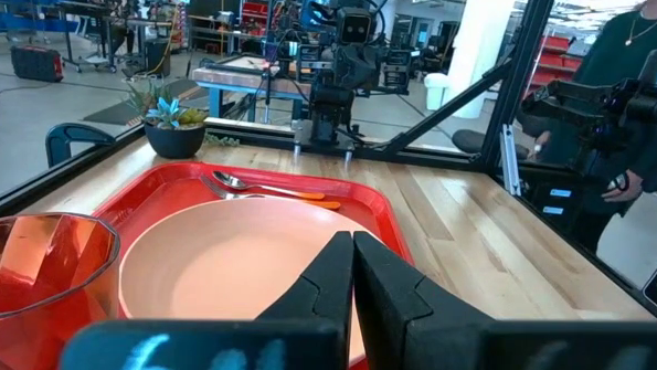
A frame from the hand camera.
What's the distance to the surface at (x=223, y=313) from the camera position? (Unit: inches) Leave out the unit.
12.0
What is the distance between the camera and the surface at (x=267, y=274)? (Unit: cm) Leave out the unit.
36.2
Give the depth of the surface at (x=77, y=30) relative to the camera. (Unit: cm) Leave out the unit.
461.1
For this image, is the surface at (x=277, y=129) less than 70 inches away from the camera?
yes
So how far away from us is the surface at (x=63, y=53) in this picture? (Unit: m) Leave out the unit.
4.584
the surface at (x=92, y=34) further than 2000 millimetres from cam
yes
